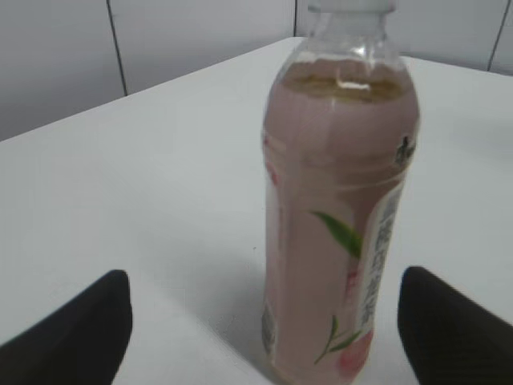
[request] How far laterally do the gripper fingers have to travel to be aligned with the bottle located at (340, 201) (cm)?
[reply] 2.8 cm right, approximately.
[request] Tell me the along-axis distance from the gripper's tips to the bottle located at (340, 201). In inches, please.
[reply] Around 1.4 in to go.
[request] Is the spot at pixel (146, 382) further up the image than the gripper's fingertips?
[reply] No.
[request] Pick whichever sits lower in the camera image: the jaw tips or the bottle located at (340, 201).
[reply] The jaw tips are lower in the camera image.
